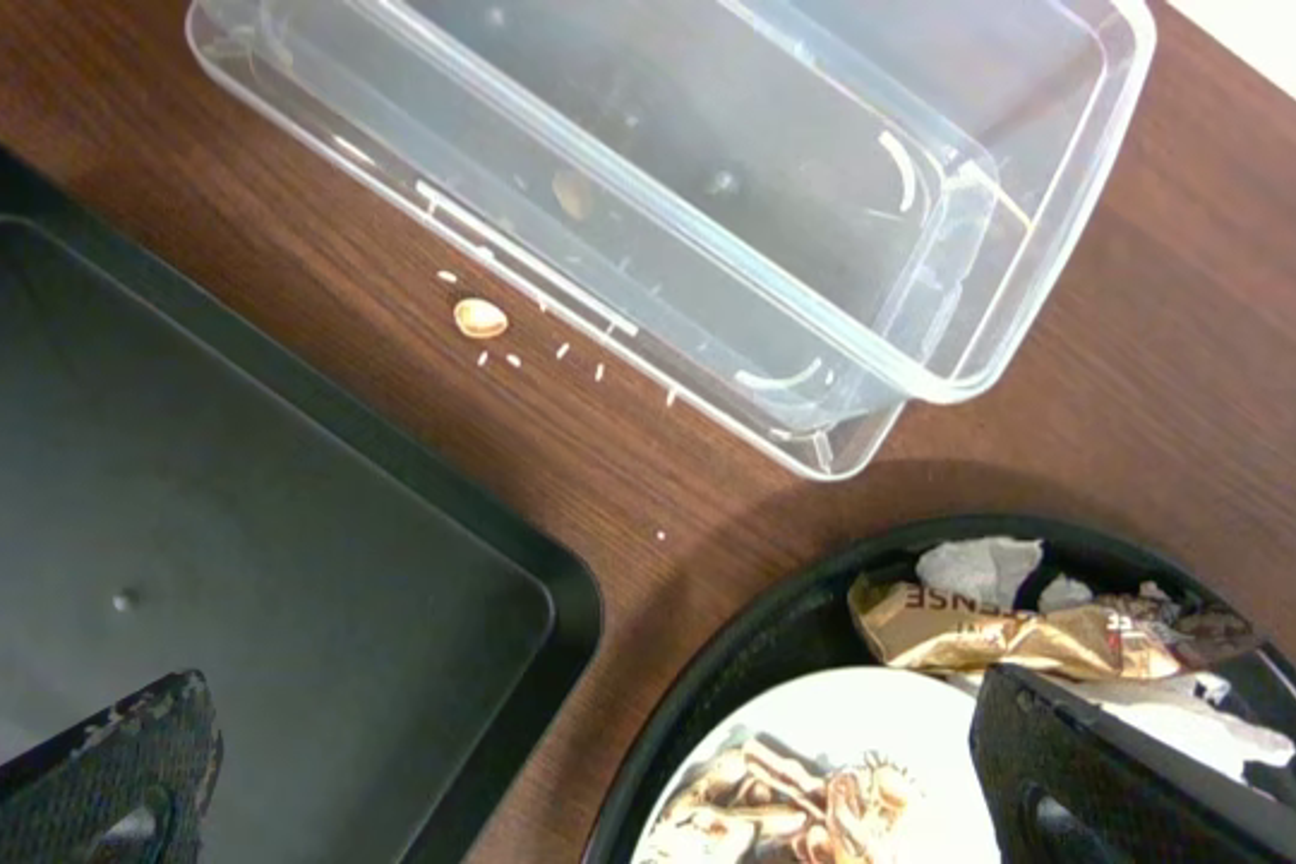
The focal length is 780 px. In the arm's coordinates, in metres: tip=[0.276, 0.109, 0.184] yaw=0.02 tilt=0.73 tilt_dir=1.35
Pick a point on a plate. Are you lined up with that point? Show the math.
Plate: at (841, 769)
Where the gripper would land if it went straight down: (485, 655)
Gap right in the image ≈ 0.131 m
Gap up in the image ≈ -0.041 m
Image right, in the arm's axes = (cos(yaw), sin(yaw)) = (cos(0.02), sin(0.02)) = (1.000, 0.020)
Image up, in the arm's axes = (-sin(yaw), cos(yaw)) = (-0.020, 1.000)
Move = gap right × image right + gap up × image up = 0.131 × (1.000, 0.020) + (-0.041) × (-0.020, 1.000) = (0.132, -0.038) m
Target = tip + move = (0.276, 0.109) + (0.132, -0.038) = (0.408, 0.071) m
Distance to move = √(0.132² + (-0.038)²) = 0.137 m
Lined up (within 0.02 m)? 0.137 ≥ 0.02, so no
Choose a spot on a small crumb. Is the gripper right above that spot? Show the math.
Small crumb: at (476, 315)
Where the gripper would land if it went straight down: (485, 655)
Gap right in the image ≈ -0.010 m
Gap up in the image ≈ 0.128 m
Image right, in the arm's axes = (cos(yaw), sin(yaw)) = (cos(0.02), sin(0.02)) = (1.000, 0.020)
Image up, in the arm's axes = (-sin(yaw), cos(yaw)) = (-0.020, 1.000)
Move = gap right × image right + gap up × image up = -0.010 × (1.000, 0.020) + 0.128 × (-0.020, 1.000) = (-0.013, 0.128) m
Target = tip + move = (0.276, 0.109) + (-0.013, 0.128) = (0.263, 0.237) m
Distance to move = √((-0.013)² + 0.128²) = 0.129 m
Lined up (within 0.02 m)? 0.129 ≥ 0.02, so no
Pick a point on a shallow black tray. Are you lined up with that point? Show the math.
Shallow black tray: at (145, 529)
Where the gripper would land if it went straight down: (485, 655)
Gap right in the image ≈ -0.117 m
Gap up in the image ≈ 0.040 m
Image right, in the arm's axes = (cos(yaw), sin(yaw)) = (cos(0.02), sin(0.02)) = (1.000, 0.020)
Image up, in the arm's axes = (-sin(yaw), cos(yaw)) = (-0.020, 1.000)
Move = gap right × image right + gap up × image up = -0.117 × (1.000, 0.020) + 0.040 × (-0.020, 1.000) = (-0.118, 0.038) m
Target = tip + move = (0.276, 0.109) + (-0.118, 0.038) = (0.158, 0.147) m
Distance to move = √((-0.118)² + 0.038²) = 0.124 m
Lined up (within 0.02 m)? 0.124 ≥ 0.02, so no
